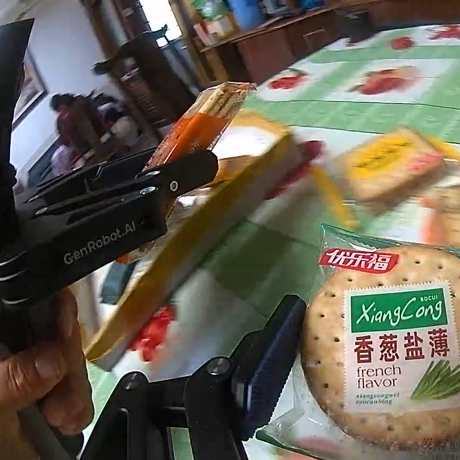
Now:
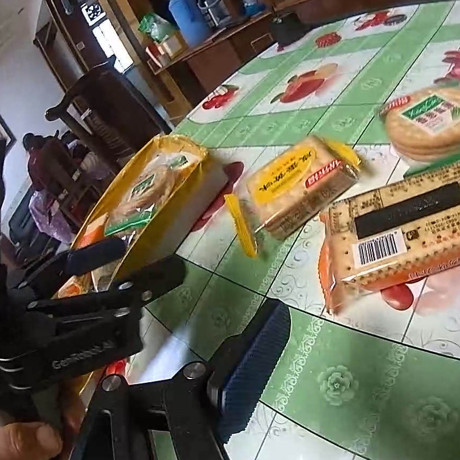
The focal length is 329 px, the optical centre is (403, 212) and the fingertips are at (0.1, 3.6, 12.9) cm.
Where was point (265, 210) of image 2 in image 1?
[361, 186]
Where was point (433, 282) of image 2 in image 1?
out of view
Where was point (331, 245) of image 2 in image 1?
[437, 223]
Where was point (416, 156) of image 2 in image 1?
out of view
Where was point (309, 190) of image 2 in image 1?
[417, 173]
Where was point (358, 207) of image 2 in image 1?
out of view
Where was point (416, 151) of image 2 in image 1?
out of view
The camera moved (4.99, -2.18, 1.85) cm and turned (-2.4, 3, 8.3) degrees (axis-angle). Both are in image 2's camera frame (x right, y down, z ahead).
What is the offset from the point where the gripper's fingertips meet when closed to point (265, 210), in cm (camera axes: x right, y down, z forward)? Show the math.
In image 1: (361, 186)
Lens distortion: too large to triangulate
Depth ≈ 20.6 cm
Right of the camera ≈ -9.2 cm
Down from the camera ≈ -0.2 cm
Offset = (right, down, depth) - fingertips = (-9.2, -0.2, 20.6) - (0.1, 3.6, 12.9) = (-9.3, -3.8, 7.7) cm
Between the fingers? no
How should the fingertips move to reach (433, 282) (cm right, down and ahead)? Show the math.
In image 1: out of view, so can't triangulate
Depth ≈ 16.3 cm
Right of the camera = (x - centre x) * depth / focal length = (433 - 403) * 16.3 / 329 = 1.5 cm
Down from the camera = (y - centre y) * depth / focal length = (282 - 212) * 16.3 / 329 = 3.5 cm
Offset = (right, down, depth) - fingertips = (1.5, 3.5, 16.3) - (0.1, 3.6, 12.9) = (1.4, -0.1, 3.4) cm
Between the fingers? no
